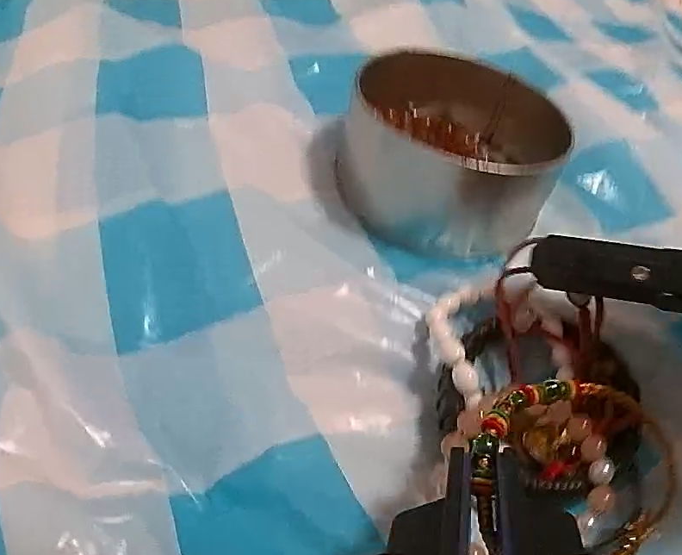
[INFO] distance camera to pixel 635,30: 44.3 cm
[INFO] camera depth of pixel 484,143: 26.5 cm
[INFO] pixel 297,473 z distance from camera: 14.6 cm
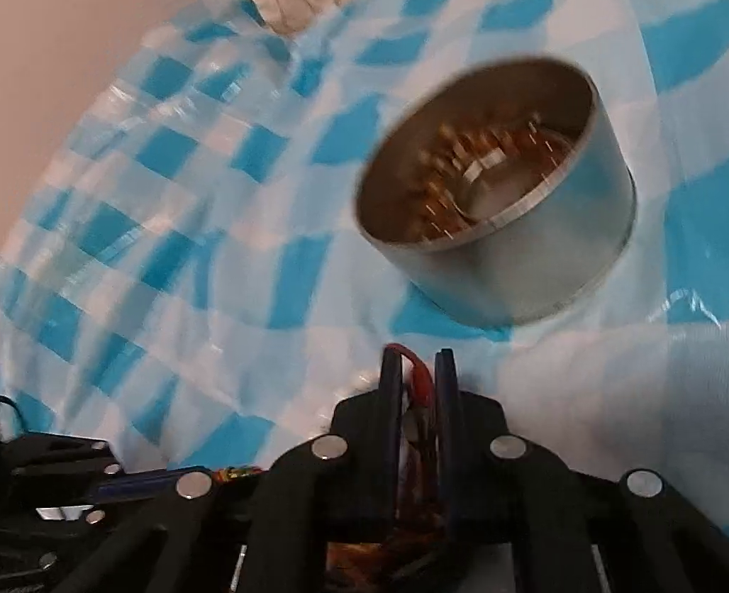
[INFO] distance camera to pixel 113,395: 32.2 cm
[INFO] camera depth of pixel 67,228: 38.2 cm
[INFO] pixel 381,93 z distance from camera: 27.5 cm
